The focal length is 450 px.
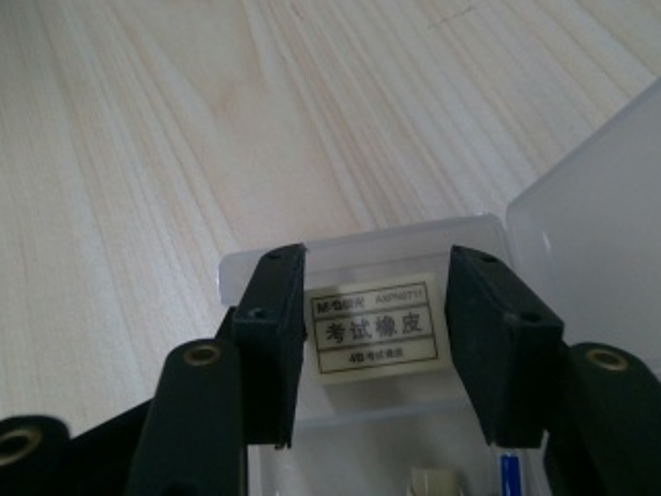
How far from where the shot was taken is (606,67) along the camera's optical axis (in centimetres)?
14.7

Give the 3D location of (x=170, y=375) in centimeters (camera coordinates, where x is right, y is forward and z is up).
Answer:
(-2.2, 6.1, -1.7)

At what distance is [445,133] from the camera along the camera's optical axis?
14.4 centimetres

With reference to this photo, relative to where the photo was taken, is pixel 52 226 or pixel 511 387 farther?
pixel 52 226

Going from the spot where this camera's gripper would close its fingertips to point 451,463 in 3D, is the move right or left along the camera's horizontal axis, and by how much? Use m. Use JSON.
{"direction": "right", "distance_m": 0.021}

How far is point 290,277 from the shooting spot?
0.272 feet

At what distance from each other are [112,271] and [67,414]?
0.042 m

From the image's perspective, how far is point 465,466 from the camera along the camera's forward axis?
11.0 centimetres

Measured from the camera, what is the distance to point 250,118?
0.502 feet

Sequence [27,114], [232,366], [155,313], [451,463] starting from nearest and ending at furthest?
[232,366] → [451,463] → [155,313] → [27,114]

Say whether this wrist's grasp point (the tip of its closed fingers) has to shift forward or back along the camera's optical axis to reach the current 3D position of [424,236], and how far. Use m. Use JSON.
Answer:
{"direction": "forward", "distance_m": 0.020}

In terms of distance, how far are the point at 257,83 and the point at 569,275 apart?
11.8 cm

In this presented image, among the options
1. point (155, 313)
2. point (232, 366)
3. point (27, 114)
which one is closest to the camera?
point (232, 366)

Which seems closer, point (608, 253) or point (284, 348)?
point (284, 348)

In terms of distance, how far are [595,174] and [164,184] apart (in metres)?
0.134

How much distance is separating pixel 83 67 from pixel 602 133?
183 millimetres

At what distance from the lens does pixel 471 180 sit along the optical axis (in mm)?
137

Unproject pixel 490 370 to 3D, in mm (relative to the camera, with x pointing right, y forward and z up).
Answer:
(26, 72, -20)

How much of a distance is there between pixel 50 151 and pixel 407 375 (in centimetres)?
14.1

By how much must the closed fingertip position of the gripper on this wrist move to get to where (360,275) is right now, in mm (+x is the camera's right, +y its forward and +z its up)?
(-1, 17, -2)

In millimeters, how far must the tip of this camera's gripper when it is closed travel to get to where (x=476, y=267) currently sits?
35

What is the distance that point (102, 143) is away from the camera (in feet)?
0.508

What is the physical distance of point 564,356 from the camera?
0.065 metres

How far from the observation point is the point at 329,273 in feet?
0.429

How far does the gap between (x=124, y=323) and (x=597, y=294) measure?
0.134m

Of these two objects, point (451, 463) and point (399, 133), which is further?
point (399, 133)

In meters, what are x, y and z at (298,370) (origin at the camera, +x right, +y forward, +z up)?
(-0.006, 0.083, -0.023)
